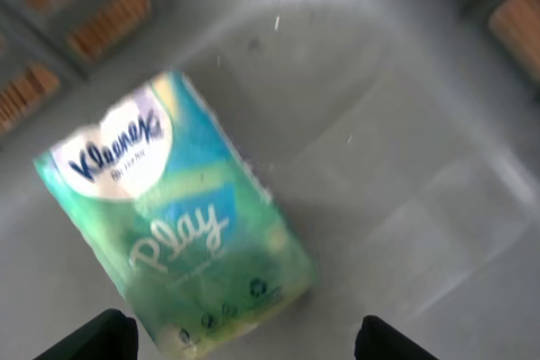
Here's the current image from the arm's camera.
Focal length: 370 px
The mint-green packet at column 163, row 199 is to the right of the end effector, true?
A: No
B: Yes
A

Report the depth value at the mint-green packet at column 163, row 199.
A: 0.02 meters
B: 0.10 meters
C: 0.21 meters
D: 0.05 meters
B

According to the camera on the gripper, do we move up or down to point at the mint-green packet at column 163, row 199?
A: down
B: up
B

